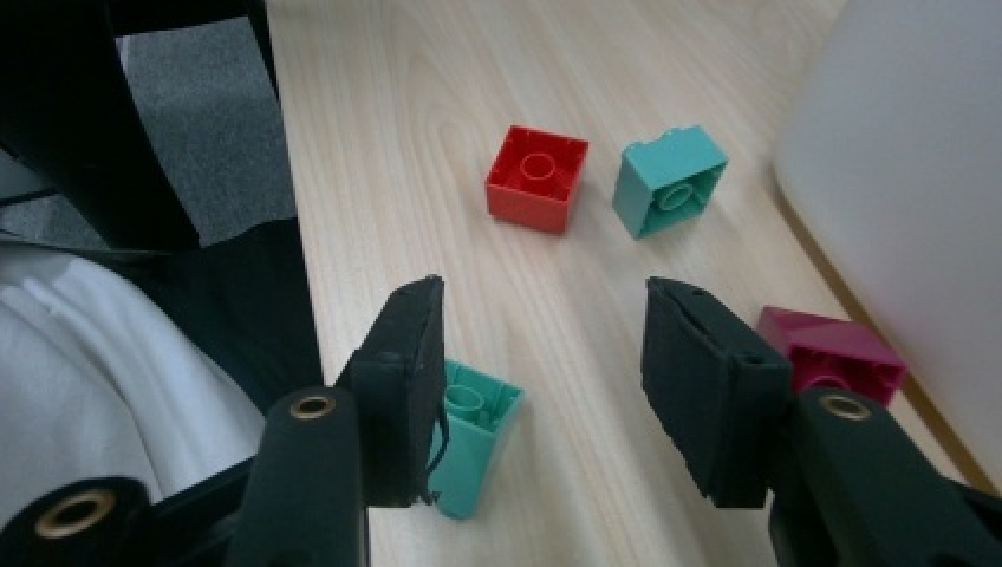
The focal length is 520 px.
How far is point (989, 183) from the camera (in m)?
0.119
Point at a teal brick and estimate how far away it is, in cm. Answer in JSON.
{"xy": [473, 435], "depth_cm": 13.8}
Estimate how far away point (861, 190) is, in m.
0.157
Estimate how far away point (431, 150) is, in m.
0.227
